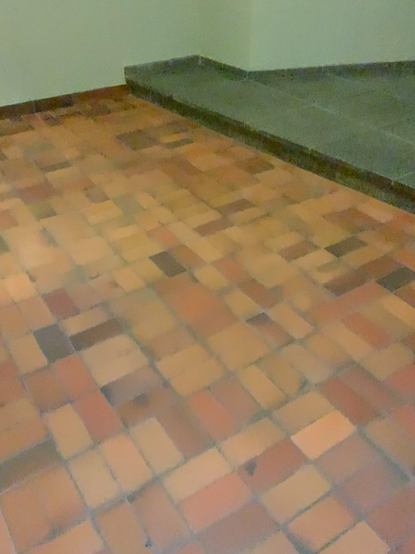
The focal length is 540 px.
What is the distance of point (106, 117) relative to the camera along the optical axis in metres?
3.95

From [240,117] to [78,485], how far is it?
8.73 ft

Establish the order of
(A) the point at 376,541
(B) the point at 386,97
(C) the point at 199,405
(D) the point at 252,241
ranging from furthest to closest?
(B) the point at 386,97
(D) the point at 252,241
(C) the point at 199,405
(A) the point at 376,541

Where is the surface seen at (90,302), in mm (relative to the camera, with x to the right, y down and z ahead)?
(-478, 105, 2241)

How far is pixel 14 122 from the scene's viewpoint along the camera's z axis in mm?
3883

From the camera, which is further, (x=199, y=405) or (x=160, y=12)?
(x=160, y=12)

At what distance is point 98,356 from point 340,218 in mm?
1451

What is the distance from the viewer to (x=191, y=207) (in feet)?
9.44

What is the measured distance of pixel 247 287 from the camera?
2309 mm

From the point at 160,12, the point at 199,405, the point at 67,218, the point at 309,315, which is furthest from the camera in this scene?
the point at 160,12

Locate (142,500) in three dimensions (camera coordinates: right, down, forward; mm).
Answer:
(-180, 616, 1536)

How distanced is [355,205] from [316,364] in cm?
123

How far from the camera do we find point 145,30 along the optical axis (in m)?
4.22

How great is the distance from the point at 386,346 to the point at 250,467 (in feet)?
2.40

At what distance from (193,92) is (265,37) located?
2.27ft

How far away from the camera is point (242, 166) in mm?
3299

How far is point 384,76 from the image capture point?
4212mm

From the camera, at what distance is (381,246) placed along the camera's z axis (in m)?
2.54

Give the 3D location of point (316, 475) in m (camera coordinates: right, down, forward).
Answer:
(0.32, 0.57, 1.60)

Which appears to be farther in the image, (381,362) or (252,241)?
(252,241)

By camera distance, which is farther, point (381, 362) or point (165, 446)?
point (381, 362)

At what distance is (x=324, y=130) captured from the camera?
3.33 m

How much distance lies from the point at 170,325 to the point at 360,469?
0.86m
